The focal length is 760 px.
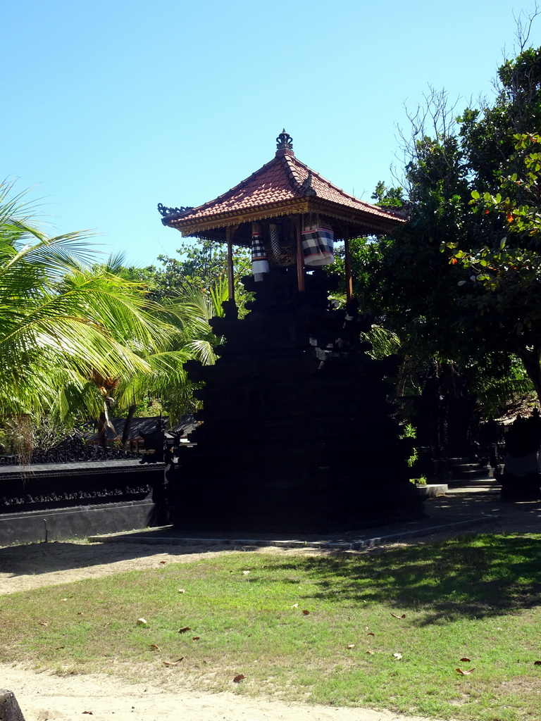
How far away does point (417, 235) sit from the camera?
17531 mm

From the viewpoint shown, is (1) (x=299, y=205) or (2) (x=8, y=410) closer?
(2) (x=8, y=410)

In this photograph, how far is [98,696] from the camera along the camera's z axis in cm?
517

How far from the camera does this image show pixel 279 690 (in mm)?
5105

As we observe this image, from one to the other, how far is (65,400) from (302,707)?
9419 millimetres

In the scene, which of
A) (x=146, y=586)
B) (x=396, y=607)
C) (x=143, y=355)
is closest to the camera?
(x=396, y=607)

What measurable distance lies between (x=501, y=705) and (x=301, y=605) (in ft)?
10.6

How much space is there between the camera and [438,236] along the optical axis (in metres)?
17.3

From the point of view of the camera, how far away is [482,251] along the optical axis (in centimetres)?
1088

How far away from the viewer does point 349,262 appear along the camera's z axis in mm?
15352

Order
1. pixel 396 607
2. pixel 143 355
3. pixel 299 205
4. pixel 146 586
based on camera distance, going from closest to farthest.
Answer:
pixel 396 607
pixel 146 586
pixel 299 205
pixel 143 355

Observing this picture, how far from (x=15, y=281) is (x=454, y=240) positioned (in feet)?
37.1

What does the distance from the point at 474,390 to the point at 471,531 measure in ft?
36.6

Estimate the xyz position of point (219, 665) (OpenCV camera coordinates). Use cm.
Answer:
(-38, 228, 569)

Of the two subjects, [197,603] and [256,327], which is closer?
[197,603]

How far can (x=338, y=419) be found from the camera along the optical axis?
13.9 meters

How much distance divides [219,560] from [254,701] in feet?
18.8

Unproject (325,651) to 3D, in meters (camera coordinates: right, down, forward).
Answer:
(0.42, 2.25, 5.87)

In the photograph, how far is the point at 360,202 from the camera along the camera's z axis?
50.2 feet

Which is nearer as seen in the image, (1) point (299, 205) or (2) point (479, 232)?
(1) point (299, 205)

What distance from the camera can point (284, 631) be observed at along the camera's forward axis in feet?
21.4

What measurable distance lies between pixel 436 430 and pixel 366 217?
46.8 ft

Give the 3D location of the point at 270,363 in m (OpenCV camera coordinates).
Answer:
(-0.01, 0.06, 14.05)
